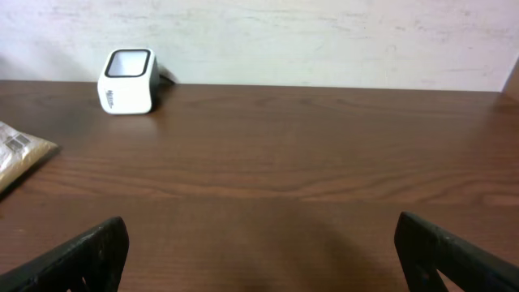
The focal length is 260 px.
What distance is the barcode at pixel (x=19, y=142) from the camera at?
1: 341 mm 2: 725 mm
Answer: 1
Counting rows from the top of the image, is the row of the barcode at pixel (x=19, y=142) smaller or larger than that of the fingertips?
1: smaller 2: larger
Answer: 1
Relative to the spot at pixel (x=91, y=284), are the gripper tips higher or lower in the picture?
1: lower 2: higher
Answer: 2
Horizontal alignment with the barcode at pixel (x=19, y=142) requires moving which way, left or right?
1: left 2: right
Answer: 1
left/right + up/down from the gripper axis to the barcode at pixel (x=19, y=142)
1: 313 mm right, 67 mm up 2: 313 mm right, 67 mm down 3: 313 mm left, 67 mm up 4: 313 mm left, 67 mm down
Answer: 4
